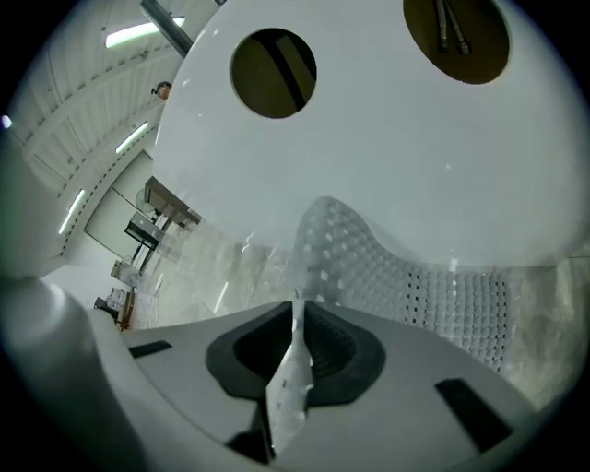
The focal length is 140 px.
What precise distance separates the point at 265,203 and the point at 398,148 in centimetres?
29.6

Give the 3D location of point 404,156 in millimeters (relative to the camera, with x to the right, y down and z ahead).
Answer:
(132, -99, 136)

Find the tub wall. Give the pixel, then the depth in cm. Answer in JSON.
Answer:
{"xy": [369, 137], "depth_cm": 13.7}

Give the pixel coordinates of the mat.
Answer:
[414, 277]

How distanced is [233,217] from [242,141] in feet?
1.137

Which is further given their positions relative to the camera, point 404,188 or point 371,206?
point 371,206

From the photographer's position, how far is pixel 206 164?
0.277 m

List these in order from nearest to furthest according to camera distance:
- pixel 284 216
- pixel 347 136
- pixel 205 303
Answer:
pixel 347 136 → pixel 284 216 → pixel 205 303

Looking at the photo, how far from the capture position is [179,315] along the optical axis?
0.730 metres

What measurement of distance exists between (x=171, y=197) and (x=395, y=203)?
189.2 centimetres

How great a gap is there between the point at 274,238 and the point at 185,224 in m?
2.175

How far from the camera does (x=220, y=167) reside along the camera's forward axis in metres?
0.274

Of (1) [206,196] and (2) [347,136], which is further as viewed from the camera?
(1) [206,196]

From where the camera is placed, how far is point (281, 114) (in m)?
0.146

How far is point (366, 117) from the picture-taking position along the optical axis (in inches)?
4.65

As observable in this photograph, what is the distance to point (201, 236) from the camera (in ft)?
3.935

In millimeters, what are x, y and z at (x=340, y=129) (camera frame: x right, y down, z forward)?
(51, -128, 142)

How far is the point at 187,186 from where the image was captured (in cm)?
41.0

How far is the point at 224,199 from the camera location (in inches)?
15.72
